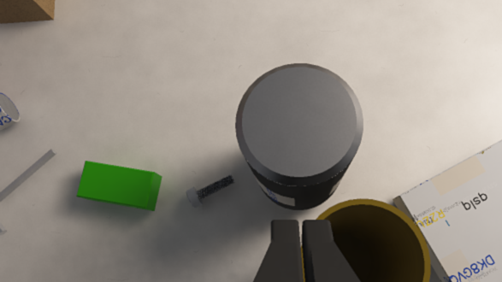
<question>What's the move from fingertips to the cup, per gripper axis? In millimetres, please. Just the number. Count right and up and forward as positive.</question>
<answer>63, -102, 113</answer>
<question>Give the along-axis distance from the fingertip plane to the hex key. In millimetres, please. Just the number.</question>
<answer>187</answer>
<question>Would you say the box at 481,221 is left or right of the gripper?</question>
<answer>right</answer>
